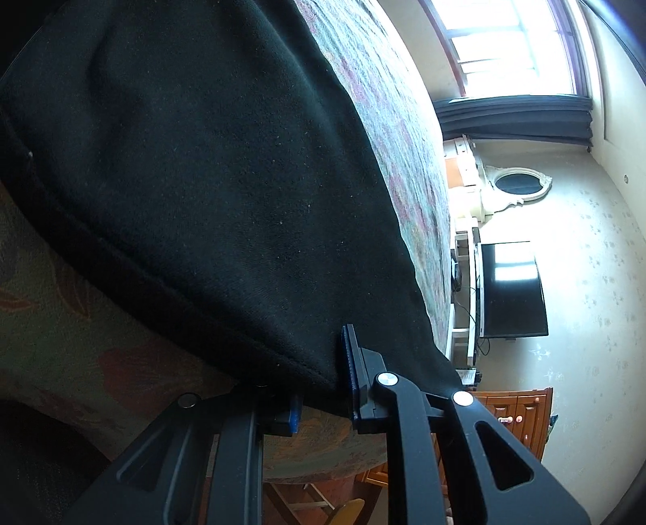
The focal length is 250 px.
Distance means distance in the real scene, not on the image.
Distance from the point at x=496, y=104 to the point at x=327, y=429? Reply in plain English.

Roughly 3.326 meters in a straight line.

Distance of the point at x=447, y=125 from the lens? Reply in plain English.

I'd estimate 2.328 meters.

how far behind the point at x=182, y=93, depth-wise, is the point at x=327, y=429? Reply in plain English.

by 0.076 meters

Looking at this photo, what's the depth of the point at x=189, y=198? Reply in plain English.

0.069 meters, roughly.

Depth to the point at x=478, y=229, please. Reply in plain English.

That's 1.870 meters.

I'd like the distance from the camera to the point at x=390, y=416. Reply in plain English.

0.065 meters.

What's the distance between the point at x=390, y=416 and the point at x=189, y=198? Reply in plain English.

I get 0.094 meters.

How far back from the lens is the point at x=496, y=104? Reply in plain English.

Maybe 1.830 meters.

